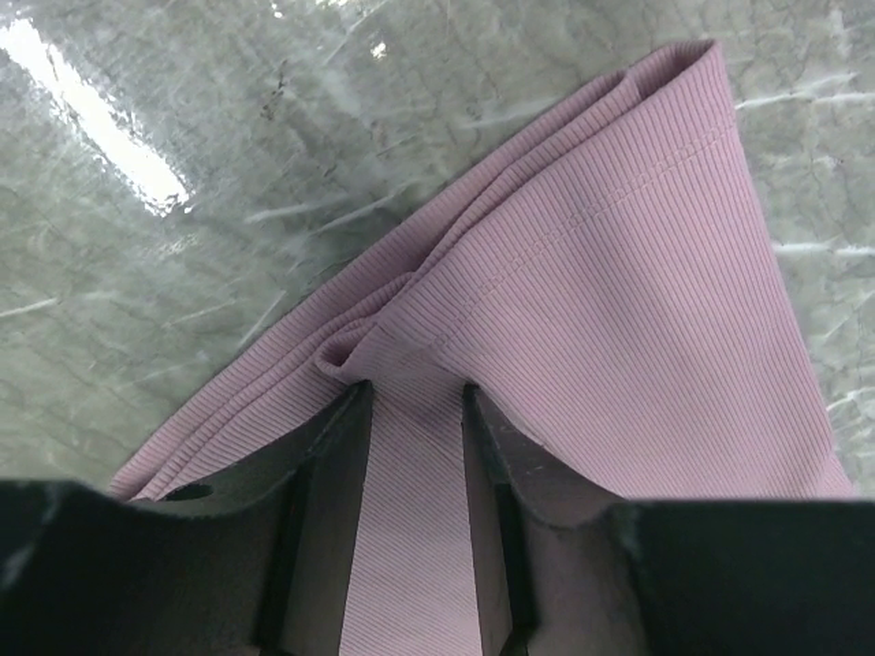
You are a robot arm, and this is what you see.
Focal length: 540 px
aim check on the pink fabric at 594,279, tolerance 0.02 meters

No

